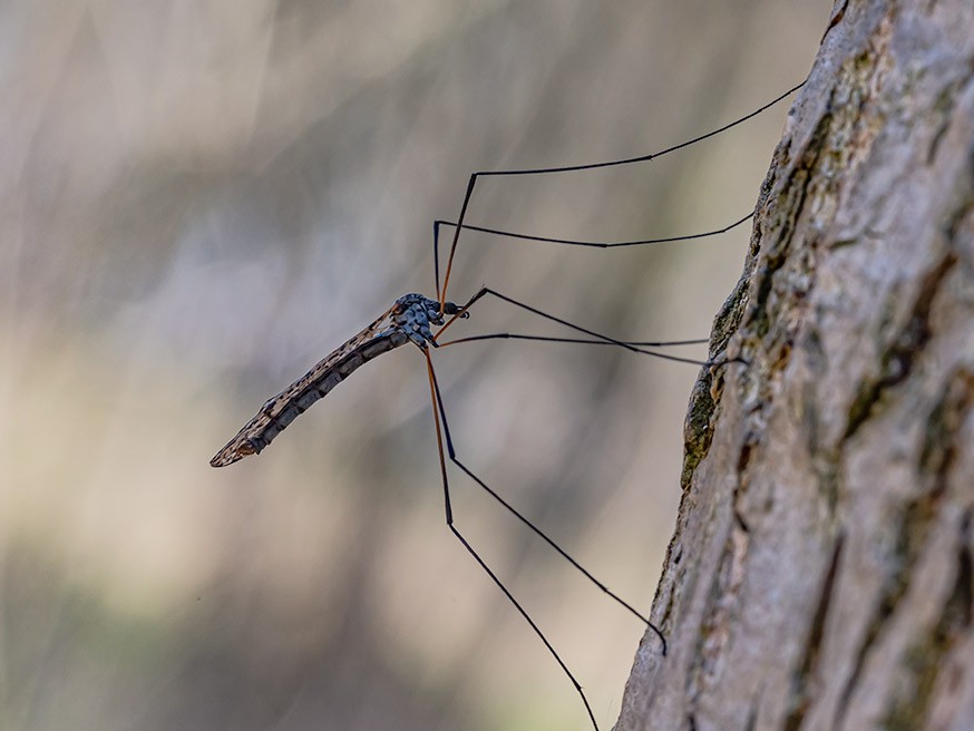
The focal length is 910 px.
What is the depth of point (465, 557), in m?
0.089
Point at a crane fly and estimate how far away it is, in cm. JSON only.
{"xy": [427, 340], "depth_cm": 7.0}
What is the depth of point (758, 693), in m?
0.035
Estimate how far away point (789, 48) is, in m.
0.084
